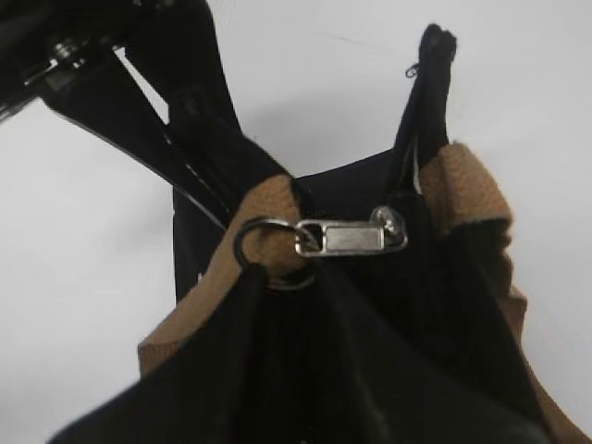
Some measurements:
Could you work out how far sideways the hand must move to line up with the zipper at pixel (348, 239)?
right 14 millimeters
